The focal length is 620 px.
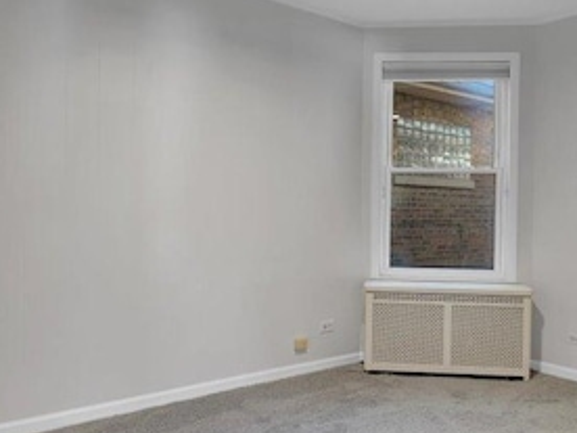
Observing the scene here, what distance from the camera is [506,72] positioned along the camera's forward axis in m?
4.32

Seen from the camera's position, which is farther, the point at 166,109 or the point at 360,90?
the point at 360,90

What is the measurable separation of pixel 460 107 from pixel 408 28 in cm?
70

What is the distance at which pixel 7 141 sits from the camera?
121 inches

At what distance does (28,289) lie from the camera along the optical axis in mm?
3138

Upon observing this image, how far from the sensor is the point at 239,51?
3886 mm

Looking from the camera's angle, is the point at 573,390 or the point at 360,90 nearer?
the point at 573,390

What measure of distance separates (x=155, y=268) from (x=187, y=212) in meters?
0.37

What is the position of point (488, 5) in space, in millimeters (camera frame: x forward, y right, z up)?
(3975, 1340, 1411)

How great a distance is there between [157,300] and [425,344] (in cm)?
180

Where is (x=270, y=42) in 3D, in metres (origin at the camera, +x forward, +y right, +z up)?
(4.03, -0.10, 1.14)

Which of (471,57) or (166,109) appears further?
(471,57)

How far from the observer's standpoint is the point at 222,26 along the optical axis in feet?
12.5

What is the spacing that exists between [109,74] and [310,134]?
1414mm

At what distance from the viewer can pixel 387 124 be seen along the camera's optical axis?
14.8 ft

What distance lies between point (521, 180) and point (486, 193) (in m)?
0.27

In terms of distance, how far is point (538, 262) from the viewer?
4.26 metres

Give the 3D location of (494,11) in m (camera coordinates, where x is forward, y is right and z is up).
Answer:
(4.10, 1.43, 1.41)

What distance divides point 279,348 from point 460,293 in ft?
4.15

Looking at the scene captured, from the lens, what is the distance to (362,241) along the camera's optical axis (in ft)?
14.7

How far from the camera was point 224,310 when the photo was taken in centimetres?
384
